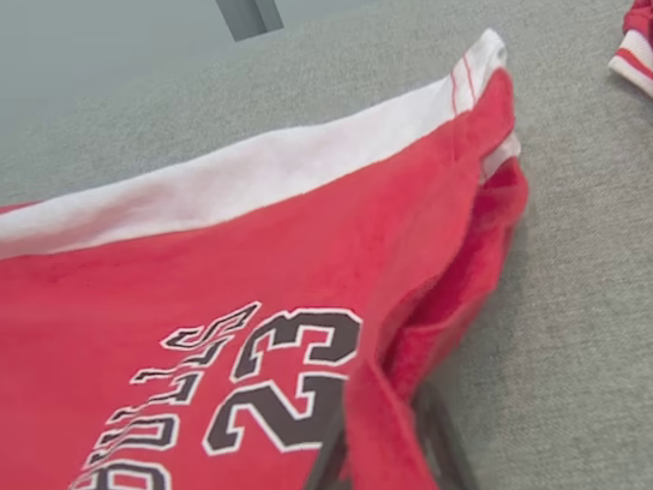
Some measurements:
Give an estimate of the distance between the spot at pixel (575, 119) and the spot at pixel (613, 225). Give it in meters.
0.051 m

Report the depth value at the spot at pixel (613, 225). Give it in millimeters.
151 mm

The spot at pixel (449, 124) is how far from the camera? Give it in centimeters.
16.8 cm

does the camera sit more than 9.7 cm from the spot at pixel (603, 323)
yes

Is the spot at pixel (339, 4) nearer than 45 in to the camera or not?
yes

